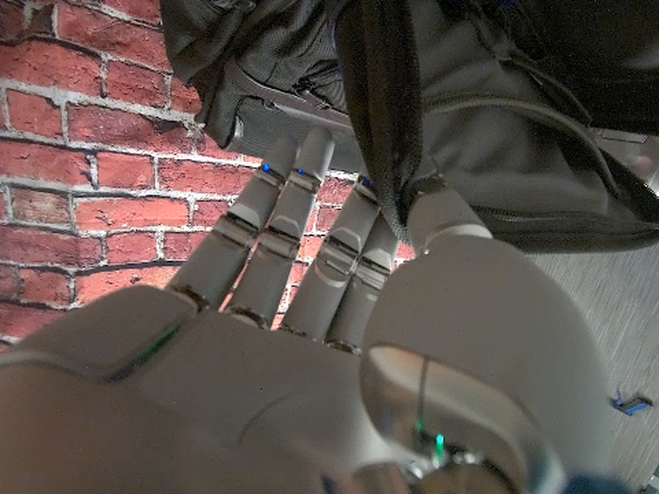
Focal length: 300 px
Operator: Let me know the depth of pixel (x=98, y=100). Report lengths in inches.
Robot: Roughly 20.7in from the viewpoint.
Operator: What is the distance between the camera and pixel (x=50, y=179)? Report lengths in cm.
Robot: About 53.3cm.
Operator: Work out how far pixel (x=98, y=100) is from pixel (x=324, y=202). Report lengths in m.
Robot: Just about 0.465m.
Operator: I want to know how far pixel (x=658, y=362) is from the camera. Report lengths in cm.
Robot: Approximately 147.7cm.
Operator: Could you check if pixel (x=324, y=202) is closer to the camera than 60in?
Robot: Yes
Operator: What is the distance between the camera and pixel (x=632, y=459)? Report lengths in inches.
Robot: Estimated at 60.6in.
